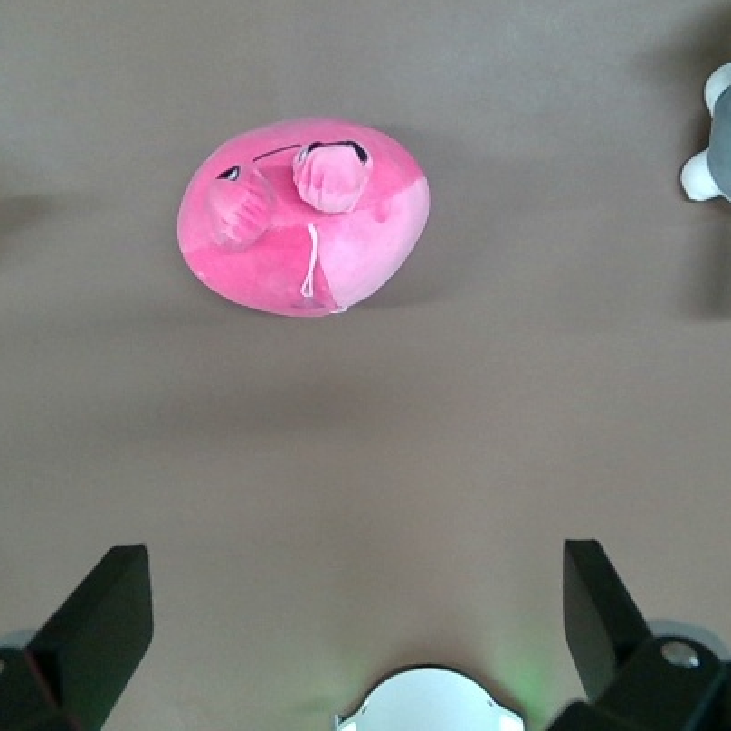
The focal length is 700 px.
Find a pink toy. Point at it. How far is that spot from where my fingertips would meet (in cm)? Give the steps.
Where the fingertips would meet: pixel (357, 554), depth ≈ 16.4 cm
Pink toy: pixel (304, 210), depth ≈ 45.4 cm
Ahead = object depth − fingertip depth = 45.4 − 16.4 = 29.0 cm
Right of the fingertips ≈ -5.3 cm
Down from the fingertips ≈ -11.7 cm
Total distance = √(ahead² + right² + down²) = √(29.0² + (-5.3)² + (-11.7)²) = 31.7 cm
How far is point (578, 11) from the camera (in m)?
0.570
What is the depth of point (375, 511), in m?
0.665
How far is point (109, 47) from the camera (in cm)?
58.5
